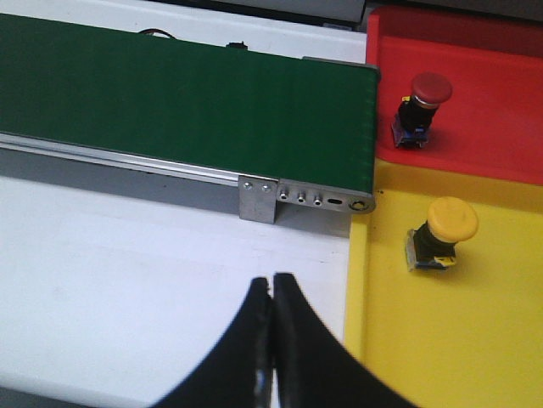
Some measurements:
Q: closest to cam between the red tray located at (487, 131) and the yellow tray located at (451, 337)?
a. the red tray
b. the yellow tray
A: b.
